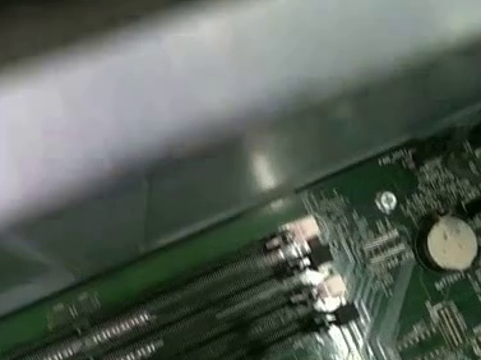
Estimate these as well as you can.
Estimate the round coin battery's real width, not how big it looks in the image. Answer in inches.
0.9 inches
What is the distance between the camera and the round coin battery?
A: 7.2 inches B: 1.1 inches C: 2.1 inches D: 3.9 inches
A
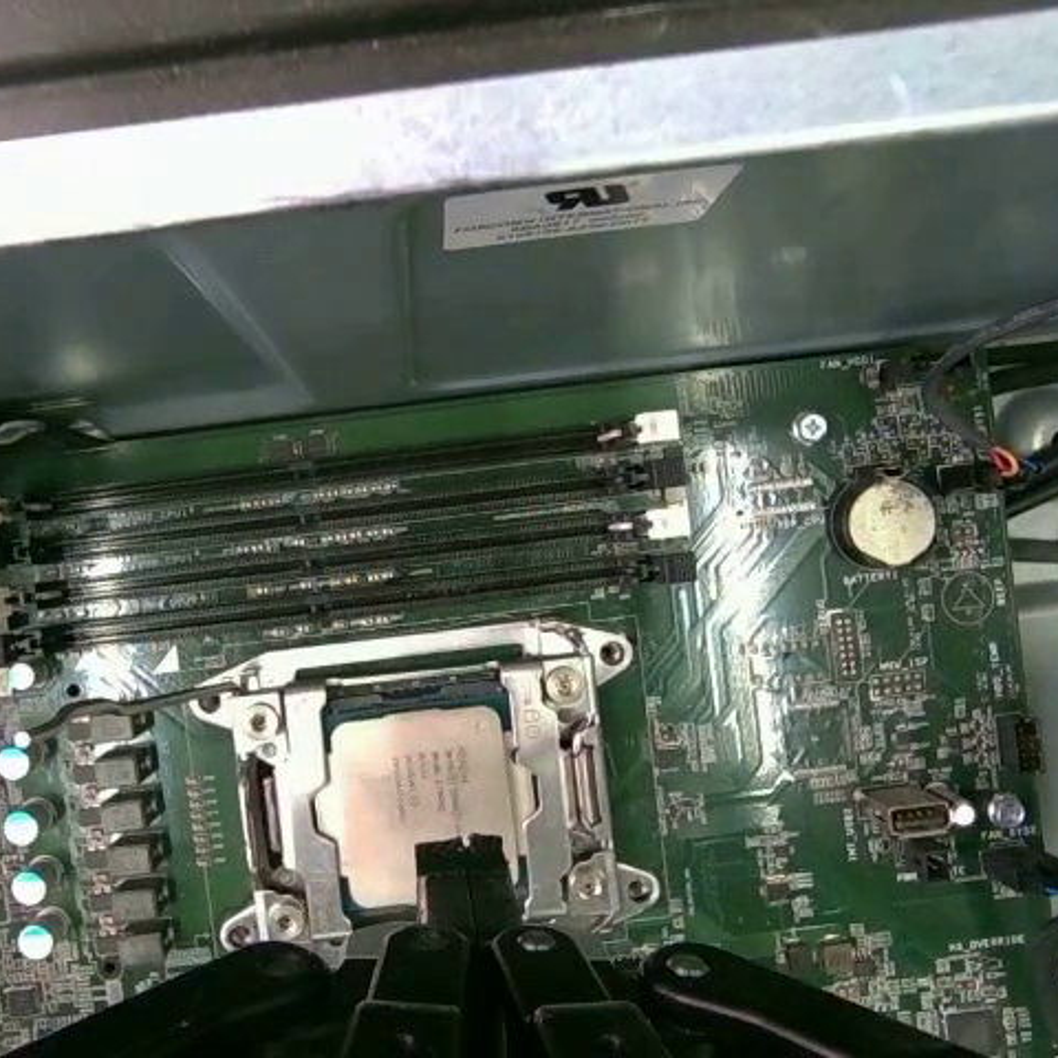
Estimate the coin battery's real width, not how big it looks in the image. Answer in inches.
0.9 inches
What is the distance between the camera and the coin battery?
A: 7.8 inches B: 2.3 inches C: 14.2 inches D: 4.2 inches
A
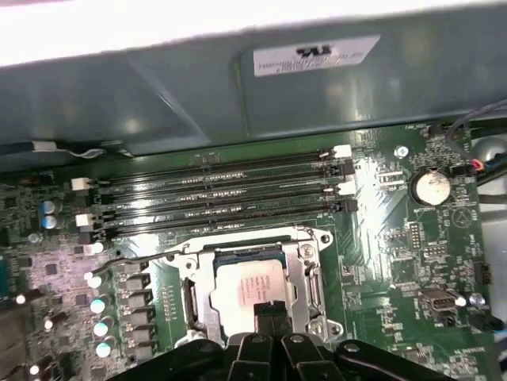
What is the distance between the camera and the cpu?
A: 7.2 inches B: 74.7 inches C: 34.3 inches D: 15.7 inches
A
